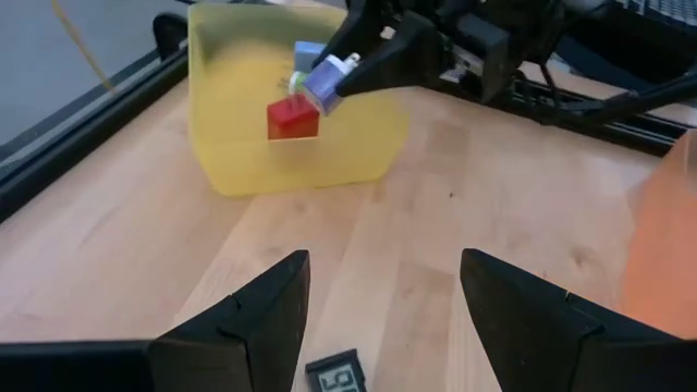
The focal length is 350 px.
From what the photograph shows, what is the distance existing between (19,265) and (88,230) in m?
0.046

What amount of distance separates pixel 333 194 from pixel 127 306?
0.184 m

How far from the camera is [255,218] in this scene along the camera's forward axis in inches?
11.96

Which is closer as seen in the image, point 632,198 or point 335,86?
point 335,86

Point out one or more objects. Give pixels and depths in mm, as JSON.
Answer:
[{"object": "tray", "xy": [235, 120], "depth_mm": 380}, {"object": "red block", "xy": [291, 118], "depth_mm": 305}]

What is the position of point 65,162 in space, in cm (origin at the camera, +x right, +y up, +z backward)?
(-24.8, 3.2, -30.3)

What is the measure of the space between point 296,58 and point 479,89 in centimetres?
23.6

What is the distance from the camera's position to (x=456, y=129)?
1.417 feet

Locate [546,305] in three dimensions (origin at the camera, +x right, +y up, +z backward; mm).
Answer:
(38, -21, -68)

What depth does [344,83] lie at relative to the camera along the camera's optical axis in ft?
0.867

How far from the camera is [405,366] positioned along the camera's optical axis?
0.795 ft

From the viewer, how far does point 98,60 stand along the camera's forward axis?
1.796 m

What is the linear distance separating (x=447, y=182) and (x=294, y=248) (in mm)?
175

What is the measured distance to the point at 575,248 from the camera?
0.333 metres

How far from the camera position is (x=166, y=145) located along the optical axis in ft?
1.125

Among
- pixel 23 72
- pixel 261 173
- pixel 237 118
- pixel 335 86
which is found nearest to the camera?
pixel 335 86

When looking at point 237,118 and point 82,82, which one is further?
point 82,82

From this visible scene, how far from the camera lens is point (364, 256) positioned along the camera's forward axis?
0.295 m
